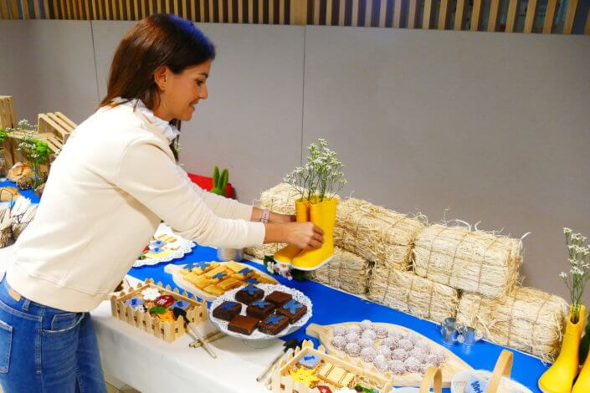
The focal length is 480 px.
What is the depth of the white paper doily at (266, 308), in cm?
169.2
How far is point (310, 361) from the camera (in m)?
1.473
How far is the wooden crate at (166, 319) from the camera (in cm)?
173.7
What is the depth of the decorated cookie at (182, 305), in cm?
178.5
